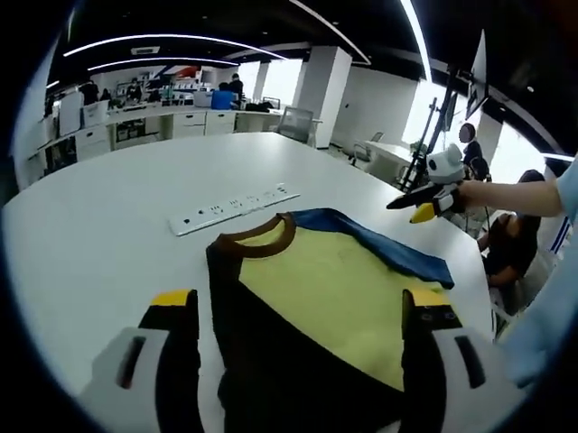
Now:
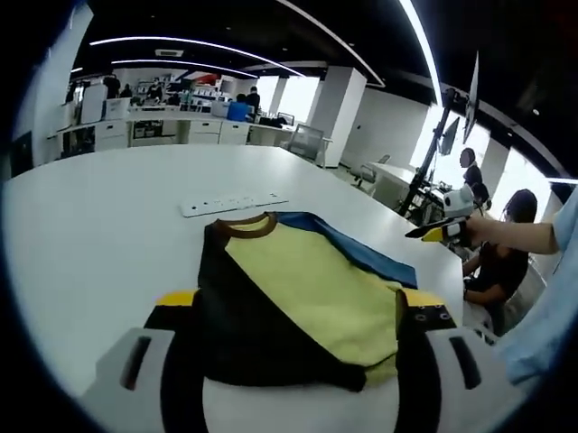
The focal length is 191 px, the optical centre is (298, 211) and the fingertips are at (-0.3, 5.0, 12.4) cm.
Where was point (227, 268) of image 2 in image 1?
[245, 303]
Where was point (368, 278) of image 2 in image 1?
[407, 283]
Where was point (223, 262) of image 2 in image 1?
[240, 296]
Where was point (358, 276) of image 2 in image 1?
[397, 282]
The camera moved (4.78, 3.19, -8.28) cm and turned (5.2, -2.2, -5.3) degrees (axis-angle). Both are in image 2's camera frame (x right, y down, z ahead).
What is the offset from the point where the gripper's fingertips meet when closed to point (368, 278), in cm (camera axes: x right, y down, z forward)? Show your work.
In image 1: (407, 283)
Lens distortion: too large to triangulate
Depth by eye ≈ 31.2 cm
Right of the camera ≈ 12.5 cm
Down from the camera ≈ 12.0 cm
From the fingertips = (right, down, depth) − fingertips = (12.5, 12.0, 31.2) − (-0.3, 5.0, 12.4) = (12.8, 7.0, 18.8) cm
Between the fingers? no
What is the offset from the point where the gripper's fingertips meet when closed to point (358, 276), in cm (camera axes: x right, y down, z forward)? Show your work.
In image 1: (397, 282)
Lens distortion: too large to triangulate
Depth by eye ≈ 31.9 cm
Right of the camera ≈ 11.0 cm
Down from the camera ≈ 11.8 cm
From the fingertips = (right, down, depth) − fingertips = (11.0, 11.8, 31.9) − (-0.3, 5.0, 12.4) = (11.3, 6.8, 19.5) cm
Between the fingers? no
